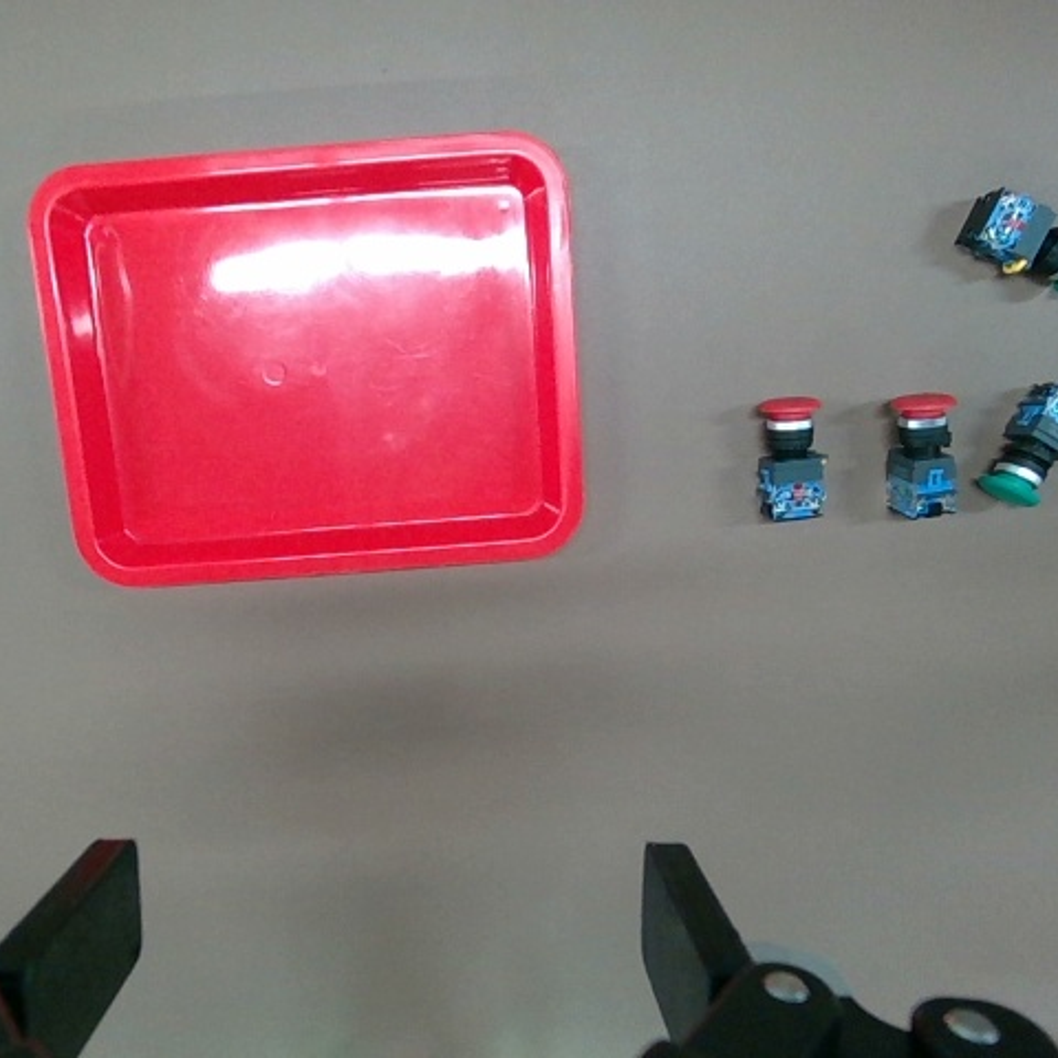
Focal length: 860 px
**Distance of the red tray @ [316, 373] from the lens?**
56.1 centimetres

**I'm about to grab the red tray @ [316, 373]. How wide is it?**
33.0 centimetres

